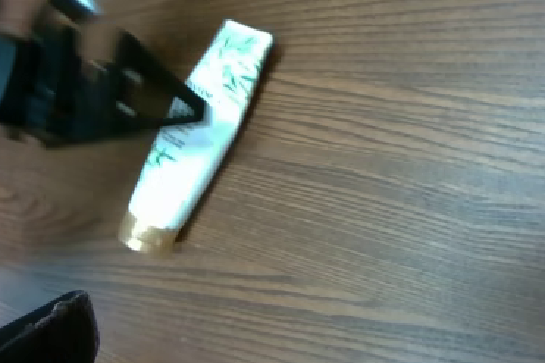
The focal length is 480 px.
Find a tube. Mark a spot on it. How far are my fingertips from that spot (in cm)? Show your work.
Where the fingertips would meet: pixel (322, 319), depth ≈ 9.5 cm
Tube: pixel (191, 146), depth ≈ 39.9 cm
Forward = object depth − fingertip depth = 39.9 − 9.5 = 30.4 cm
Right of the fingertips ≈ -11.0 cm
Down from the fingertips ≈ -3.4 cm
Straight-line distance = √(forward² + right² + down²) = √(30.4² + (-11.0)² + (-3.4)²) = 32.5 cm
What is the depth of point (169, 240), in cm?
41.0
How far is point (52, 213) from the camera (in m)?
0.51
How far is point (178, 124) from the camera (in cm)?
32.8
